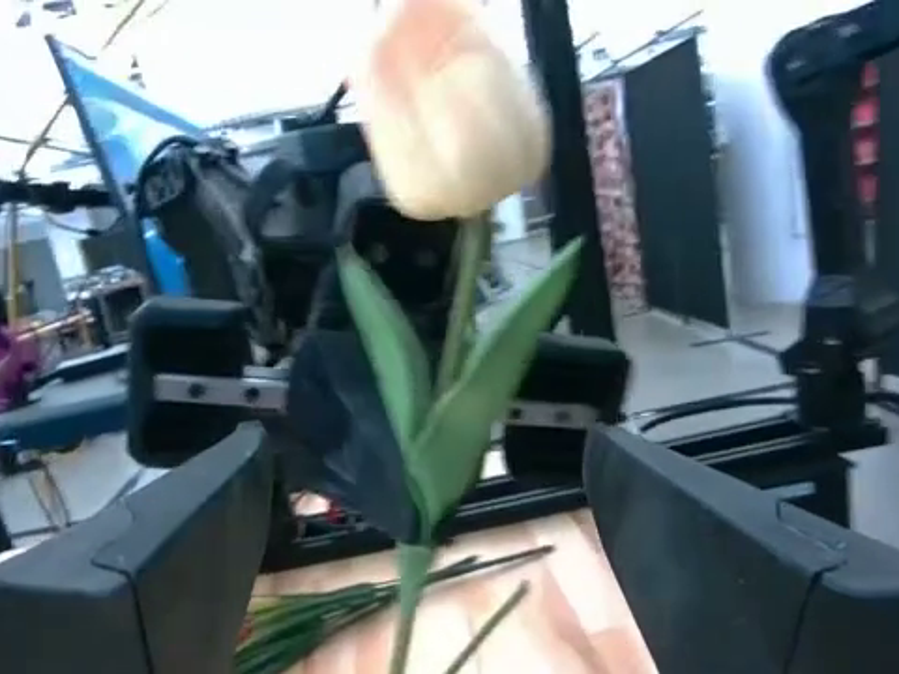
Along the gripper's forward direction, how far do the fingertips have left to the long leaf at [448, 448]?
approx. 3.2 cm

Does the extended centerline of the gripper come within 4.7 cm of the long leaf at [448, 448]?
yes

